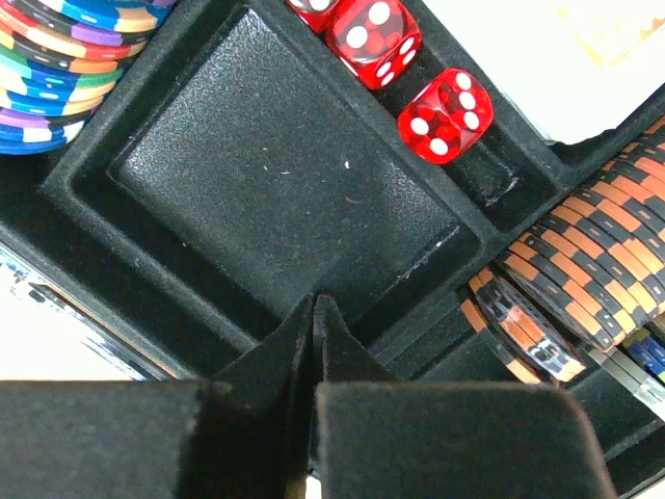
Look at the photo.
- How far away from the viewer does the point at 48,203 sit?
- 0.140 meters.
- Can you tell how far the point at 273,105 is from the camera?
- 0.131 meters.
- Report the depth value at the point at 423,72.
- 0.121 meters.
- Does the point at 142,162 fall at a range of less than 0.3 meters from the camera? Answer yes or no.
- Yes.
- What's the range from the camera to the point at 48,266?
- 0.136 meters.
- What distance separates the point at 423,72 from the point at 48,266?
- 0.124 meters.
